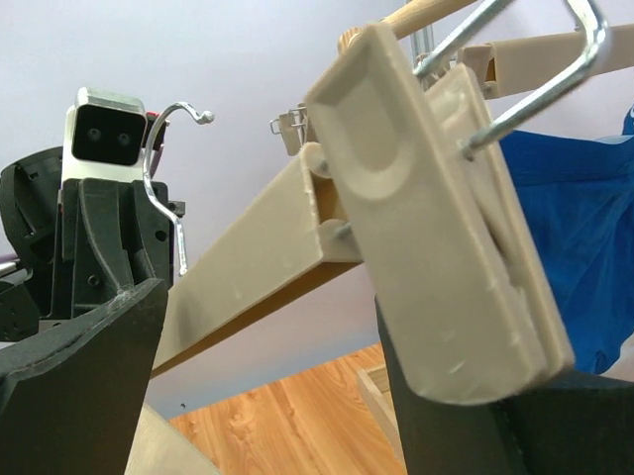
Q: How far the fingers are from the blue brief, in cm?
A: 22.6 centimetres
